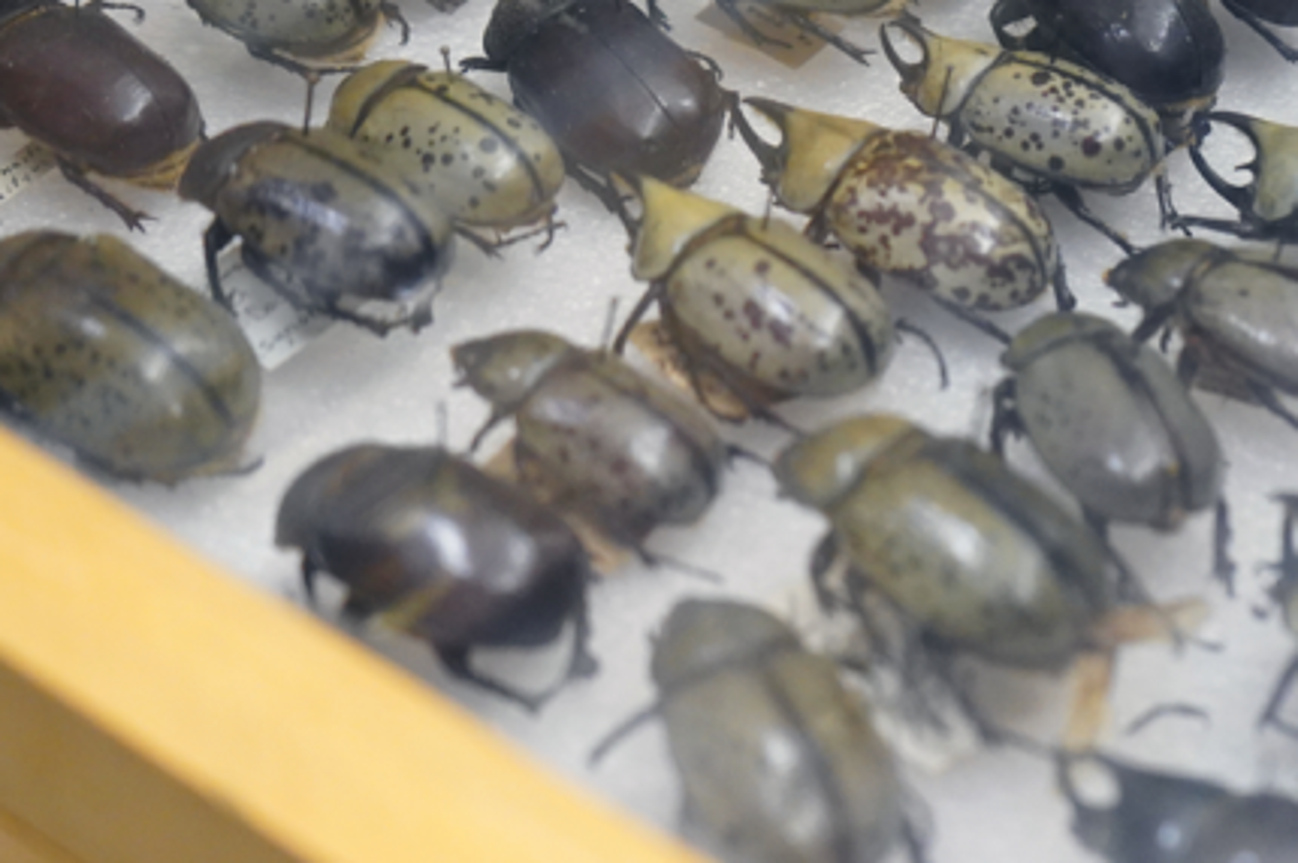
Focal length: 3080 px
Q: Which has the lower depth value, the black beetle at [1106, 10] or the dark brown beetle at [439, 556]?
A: The dark brown beetle
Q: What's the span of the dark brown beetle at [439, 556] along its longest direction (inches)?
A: About 1.6 in
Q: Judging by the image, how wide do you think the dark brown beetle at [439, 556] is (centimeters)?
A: About 2.3 cm
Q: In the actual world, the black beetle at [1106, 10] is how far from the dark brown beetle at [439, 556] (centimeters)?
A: About 15.5 cm
